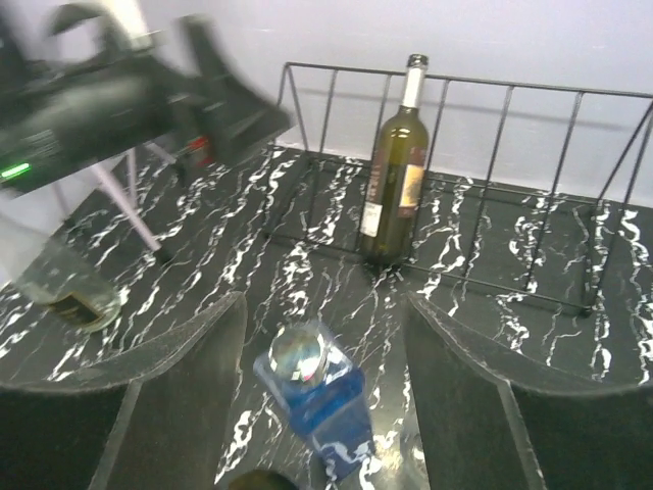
[request] From where this photo was taken, how far away is the spot at pixel 589,451, in mm? Number only.
[reply] 49
[request] Estimate depth: the spot at pixel 350,348. Answer in mm. Number only.
[reply] 565
[request] What distance is the spot at pixel 18,213 from the camera at, in mm? Number only.
[reply] 761
[request] Tell me: the spot at pixel 517,249 or the spot at pixel 269,414, which is nearer the camera?
[reply] spot at pixel 269,414
[request] Which is nearest the camera out of the spot at pixel 476,155 and the spot at pixel 503,80?
[reply] spot at pixel 503,80
